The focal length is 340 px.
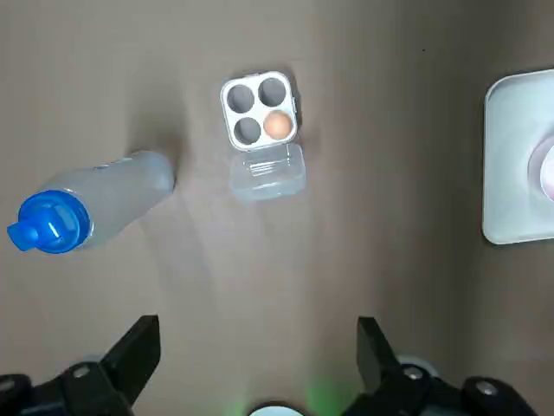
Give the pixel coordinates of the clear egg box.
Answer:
(260, 105)

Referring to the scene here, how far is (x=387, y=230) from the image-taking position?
571 millimetres

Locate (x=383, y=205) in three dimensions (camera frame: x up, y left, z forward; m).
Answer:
(0.012, -0.175, 0.559)

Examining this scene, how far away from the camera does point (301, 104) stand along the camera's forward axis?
517 mm

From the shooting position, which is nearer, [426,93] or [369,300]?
[426,93]

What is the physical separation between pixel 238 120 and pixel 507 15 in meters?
0.41

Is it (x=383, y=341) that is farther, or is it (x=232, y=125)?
(x=232, y=125)

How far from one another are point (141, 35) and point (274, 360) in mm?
605

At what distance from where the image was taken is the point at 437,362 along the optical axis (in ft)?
2.11

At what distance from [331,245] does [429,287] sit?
195 millimetres

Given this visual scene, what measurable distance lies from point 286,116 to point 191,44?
0.593ft

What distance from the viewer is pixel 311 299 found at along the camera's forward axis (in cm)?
61.3

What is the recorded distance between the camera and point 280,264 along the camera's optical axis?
1.952 feet

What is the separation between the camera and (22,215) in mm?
318

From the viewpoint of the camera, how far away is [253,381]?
66.8 cm

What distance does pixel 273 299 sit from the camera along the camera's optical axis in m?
0.61

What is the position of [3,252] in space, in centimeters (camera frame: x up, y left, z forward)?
(-7.2, 49.8, 60.4)

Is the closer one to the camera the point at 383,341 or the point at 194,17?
the point at 383,341
